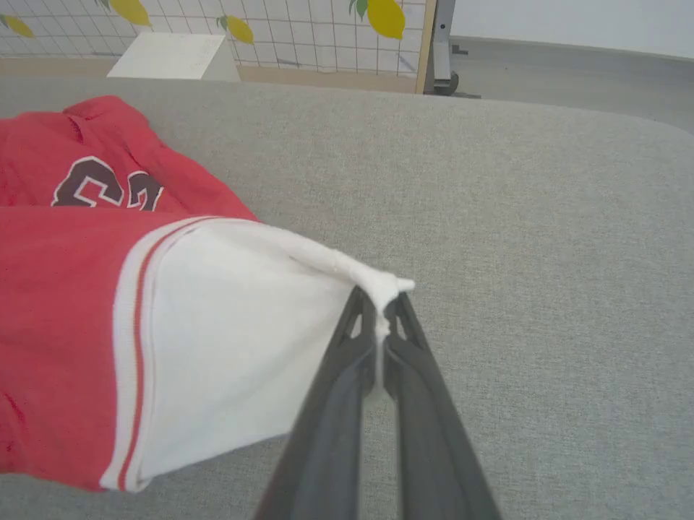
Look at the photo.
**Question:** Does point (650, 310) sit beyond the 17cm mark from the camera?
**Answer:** yes

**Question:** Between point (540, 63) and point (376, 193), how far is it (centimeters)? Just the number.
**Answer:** 95.8

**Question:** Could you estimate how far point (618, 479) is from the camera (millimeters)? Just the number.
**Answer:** 203

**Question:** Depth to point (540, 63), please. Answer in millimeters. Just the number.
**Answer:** 952

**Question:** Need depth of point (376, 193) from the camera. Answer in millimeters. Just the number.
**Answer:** 307

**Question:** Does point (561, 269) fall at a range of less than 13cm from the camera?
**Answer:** no

